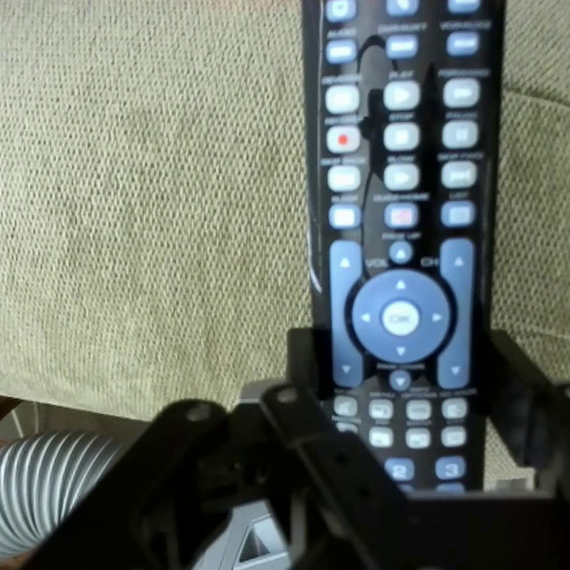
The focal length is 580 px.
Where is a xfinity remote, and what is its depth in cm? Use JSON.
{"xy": [401, 54], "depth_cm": 14.3}
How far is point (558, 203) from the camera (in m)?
0.249
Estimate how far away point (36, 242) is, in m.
0.292
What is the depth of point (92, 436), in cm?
65.6
